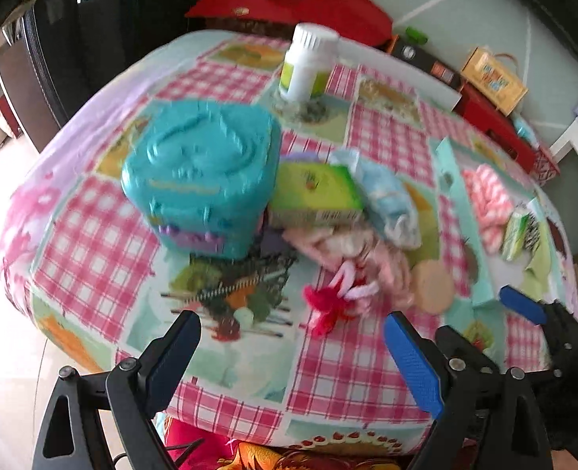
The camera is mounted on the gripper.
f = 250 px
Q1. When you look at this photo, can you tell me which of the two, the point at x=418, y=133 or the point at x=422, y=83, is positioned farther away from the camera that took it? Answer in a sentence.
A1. It's the point at x=422, y=83.

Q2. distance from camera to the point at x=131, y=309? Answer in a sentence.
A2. I'd estimate 6 inches.

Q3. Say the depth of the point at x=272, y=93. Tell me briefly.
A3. Estimated at 11 inches.

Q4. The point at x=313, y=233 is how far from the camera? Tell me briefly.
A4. 6 inches or so.

